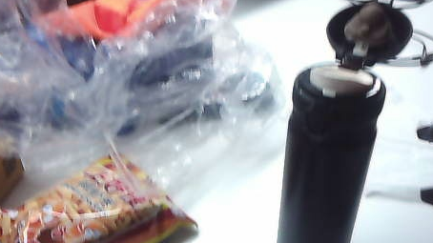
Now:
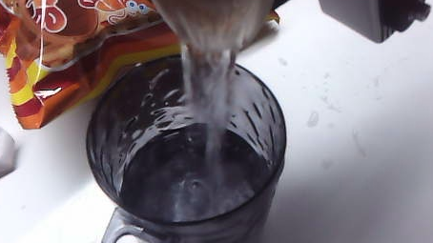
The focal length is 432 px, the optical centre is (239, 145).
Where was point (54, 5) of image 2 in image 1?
[34, 239]
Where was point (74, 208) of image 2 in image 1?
out of view
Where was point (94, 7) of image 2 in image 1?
[62, 237]
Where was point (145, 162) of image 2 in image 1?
out of view
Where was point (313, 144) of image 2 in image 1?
out of view
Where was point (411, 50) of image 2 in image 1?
hidden
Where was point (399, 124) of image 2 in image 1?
out of view
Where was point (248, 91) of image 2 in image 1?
out of view
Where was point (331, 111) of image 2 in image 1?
out of view
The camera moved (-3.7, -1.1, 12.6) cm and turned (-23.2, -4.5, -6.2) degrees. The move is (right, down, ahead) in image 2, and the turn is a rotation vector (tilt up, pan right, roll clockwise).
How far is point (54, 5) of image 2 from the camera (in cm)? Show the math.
In image 1: (34, 239)
Lens distortion: small
Without the rotation = (34, 239) rotated by (23.2, 4.5, 6.2) degrees = (74, 41)
Shift in y = 41 - 5 = 36 px
Pixels from centre = 41 - 145 = -104 px
Depth = (focal length · move down - pixels from centre · move ahead) / shift = (432 · (-1.1) - (-104) · 12.6) / 36 = (-475.2 - (-1310.4)) / 36 = 835.2 / 36 = 23.2 cm
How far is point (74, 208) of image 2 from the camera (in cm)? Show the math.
In image 1: out of view, so can't triangulate
Depth ≈ 24.9 cm
